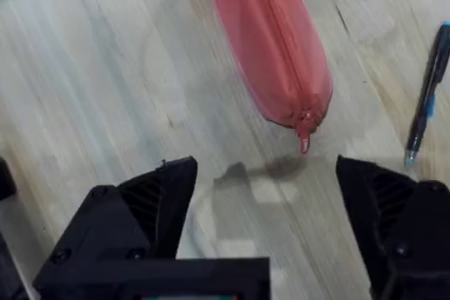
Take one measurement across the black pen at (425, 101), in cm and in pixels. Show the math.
True size ≈ 14.5 cm
Edges: (408, 165), (449, 21)
Apparent size = √((449 − 408)² + (165 − 21)²) = 150 px
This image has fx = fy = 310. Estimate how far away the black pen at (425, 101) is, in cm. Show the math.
Depth = focal length × true size / apparent size = 310 × 14.5 / 150 = 30.0 cm
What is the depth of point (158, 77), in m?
0.333
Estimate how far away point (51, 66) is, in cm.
34.4
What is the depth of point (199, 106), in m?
0.329
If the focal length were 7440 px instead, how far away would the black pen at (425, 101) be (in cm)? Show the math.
Depth = focal length × true size / apparent size = 7440 × 14.5 / 150 = 719.2 cm
